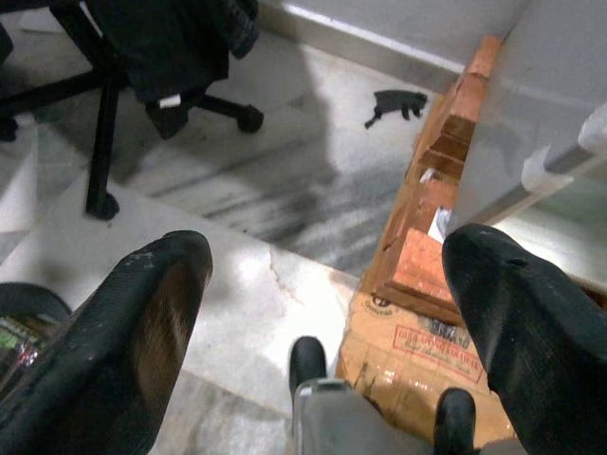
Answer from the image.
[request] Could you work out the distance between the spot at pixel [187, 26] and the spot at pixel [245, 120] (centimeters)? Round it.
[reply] 41cm
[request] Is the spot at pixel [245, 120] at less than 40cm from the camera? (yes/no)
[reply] no
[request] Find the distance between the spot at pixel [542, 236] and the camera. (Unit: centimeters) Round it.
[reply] About 54cm from the camera.
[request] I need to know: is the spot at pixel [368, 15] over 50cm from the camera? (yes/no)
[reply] yes
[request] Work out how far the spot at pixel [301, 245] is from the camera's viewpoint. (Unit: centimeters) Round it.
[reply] The camera is 78cm from the spot at pixel [301, 245].
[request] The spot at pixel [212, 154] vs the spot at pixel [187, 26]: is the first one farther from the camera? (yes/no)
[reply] yes
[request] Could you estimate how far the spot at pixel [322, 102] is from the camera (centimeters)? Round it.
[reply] Around 87cm.
